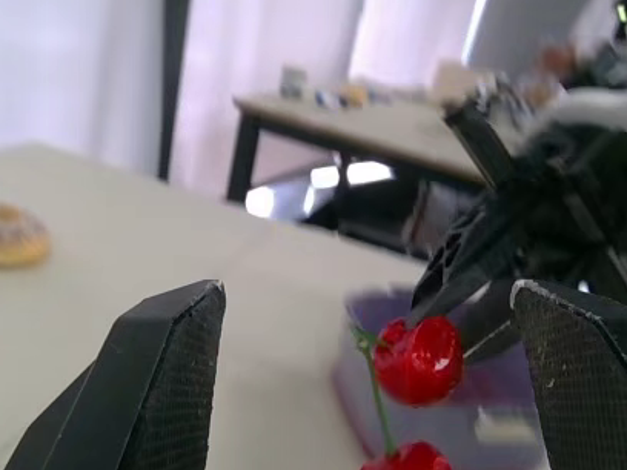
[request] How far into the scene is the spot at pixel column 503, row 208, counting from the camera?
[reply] 8.1 inches
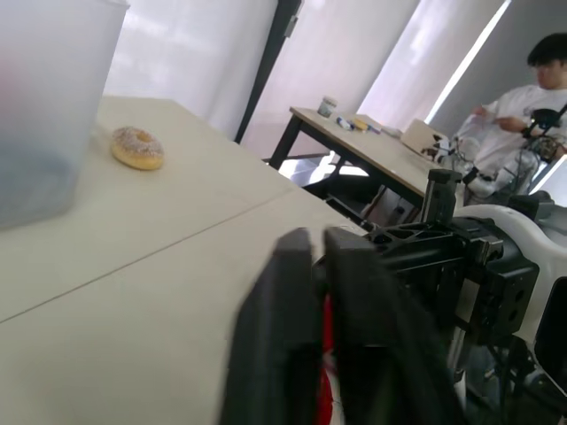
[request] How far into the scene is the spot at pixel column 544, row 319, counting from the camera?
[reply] 5.4 inches
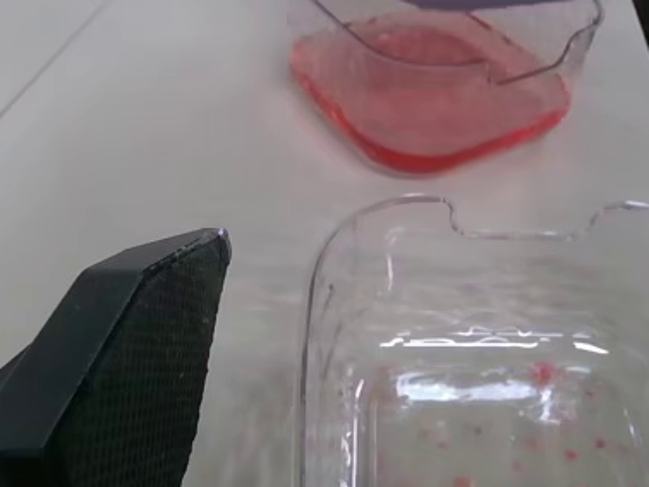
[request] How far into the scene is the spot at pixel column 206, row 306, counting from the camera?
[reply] 3.7 inches
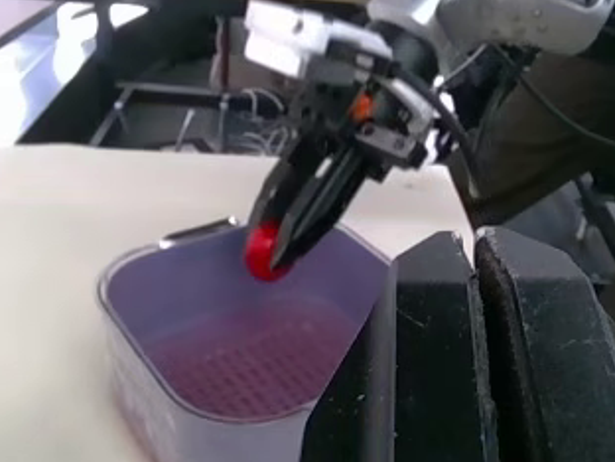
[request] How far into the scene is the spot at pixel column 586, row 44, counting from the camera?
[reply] 15.3 inches
